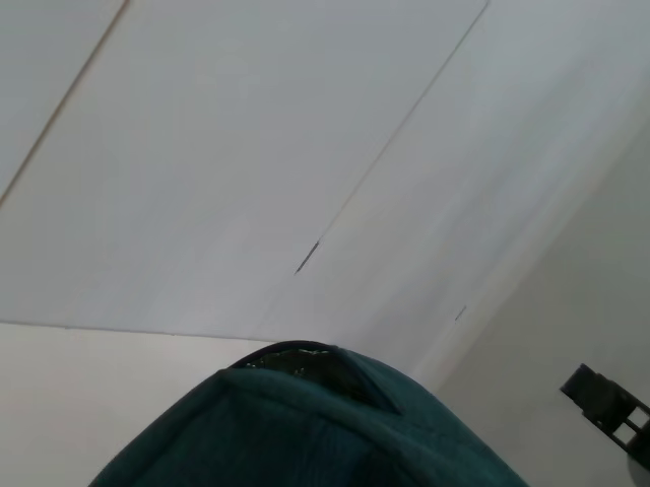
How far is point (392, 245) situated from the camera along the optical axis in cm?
82.0

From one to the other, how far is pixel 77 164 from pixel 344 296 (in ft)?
1.547

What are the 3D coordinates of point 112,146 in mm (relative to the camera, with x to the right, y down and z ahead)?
(-134, -65, 406)

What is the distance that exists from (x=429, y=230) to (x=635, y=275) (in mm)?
790

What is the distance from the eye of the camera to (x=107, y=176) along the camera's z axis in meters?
0.418

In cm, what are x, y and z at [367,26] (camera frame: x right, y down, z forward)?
(4.1, -18.4, 52.0)

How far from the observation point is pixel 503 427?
1476mm

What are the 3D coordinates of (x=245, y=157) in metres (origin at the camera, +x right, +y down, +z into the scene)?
(-0.060, -0.073, 0.507)

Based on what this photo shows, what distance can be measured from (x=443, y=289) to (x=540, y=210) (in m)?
0.309

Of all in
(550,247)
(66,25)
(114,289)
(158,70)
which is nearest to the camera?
(66,25)

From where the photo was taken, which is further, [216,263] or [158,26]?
[216,263]

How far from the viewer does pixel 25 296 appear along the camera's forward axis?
433 millimetres

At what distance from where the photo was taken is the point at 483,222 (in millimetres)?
1031

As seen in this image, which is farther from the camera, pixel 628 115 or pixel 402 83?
pixel 628 115

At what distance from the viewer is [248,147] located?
501 mm

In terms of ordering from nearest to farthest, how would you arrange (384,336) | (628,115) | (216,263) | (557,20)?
1. (216,263)
2. (557,20)
3. (384,336)
4. (628,115)

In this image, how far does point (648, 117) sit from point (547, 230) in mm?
371

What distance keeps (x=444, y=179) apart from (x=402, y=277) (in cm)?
17.3

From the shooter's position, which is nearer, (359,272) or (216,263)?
(216,263)

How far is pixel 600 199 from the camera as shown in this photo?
1491 mm

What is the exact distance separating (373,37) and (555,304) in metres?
1.127

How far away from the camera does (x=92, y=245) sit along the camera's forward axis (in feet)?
1.463

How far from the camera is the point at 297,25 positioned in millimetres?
461
